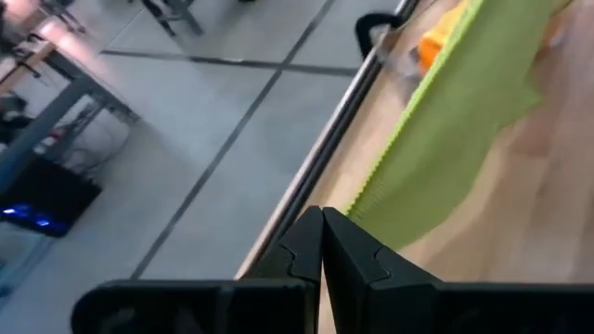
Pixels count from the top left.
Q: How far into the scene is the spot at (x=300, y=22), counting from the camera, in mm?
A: 2489 mm
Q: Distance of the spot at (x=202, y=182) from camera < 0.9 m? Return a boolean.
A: false
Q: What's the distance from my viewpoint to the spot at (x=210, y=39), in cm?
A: 302.3 cm
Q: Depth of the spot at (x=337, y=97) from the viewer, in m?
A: 1.842 m
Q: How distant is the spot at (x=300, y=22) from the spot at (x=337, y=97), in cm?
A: 104.0 cm
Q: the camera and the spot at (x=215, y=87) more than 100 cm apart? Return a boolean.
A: true
